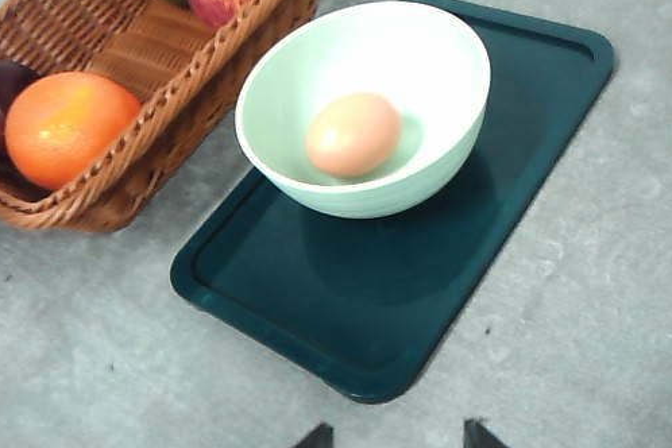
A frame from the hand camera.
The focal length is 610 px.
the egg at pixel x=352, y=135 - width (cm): 5.5
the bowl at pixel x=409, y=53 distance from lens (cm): 35.0
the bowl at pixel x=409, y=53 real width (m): 0.125
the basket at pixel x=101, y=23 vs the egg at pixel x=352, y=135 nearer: egg
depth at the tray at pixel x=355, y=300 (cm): 32.0
